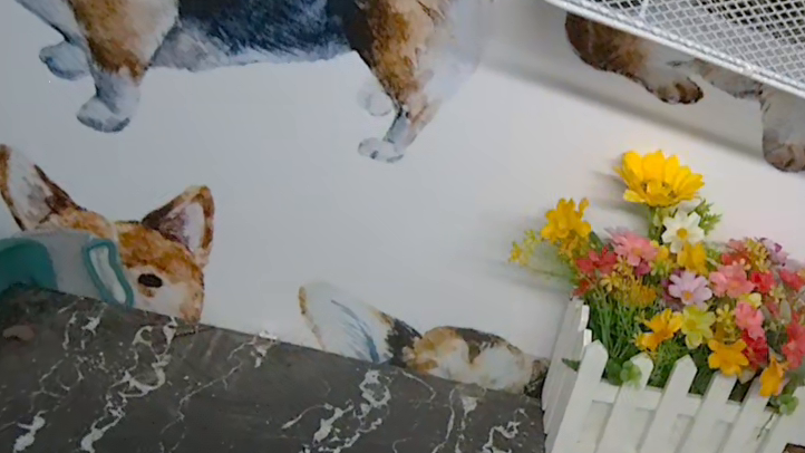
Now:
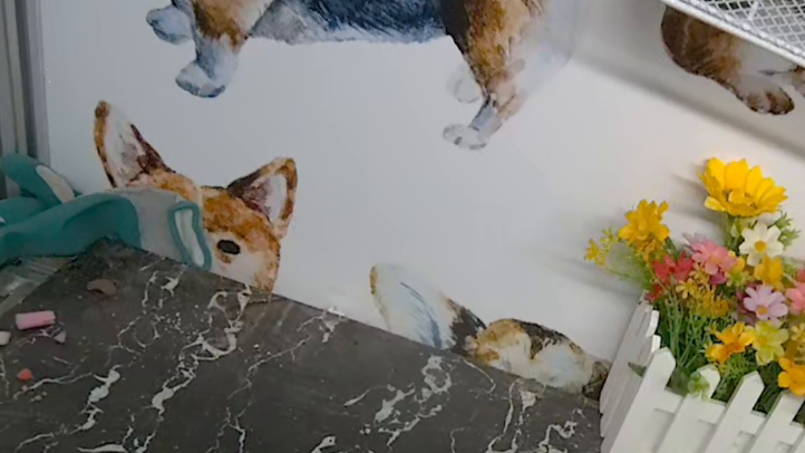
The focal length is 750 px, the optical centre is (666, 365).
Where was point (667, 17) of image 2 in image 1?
[568, 17]
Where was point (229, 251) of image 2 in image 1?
[150, 285]
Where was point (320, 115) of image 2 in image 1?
[231, 139]
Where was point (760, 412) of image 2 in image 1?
[697, 394]
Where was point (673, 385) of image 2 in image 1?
[609, 376]
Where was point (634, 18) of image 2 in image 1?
[537, 20]
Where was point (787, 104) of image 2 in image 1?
[696, 92]
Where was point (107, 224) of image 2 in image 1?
[19, 269]
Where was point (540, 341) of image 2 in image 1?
[477, 346]
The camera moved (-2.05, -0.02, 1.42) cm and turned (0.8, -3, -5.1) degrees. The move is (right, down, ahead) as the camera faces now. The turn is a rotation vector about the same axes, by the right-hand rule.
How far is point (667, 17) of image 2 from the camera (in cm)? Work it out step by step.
Same point in image 1: (568, 17)
Lens distortion: small, but non-square pixels can throw off triangulation
Depth ~ 52.2 cm
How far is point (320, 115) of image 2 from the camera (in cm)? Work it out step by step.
Same point in image 1: (231, 139)
Lens distortion: small, but non-square pixels can throw off triangulation
Depth ~ 55.8 cm
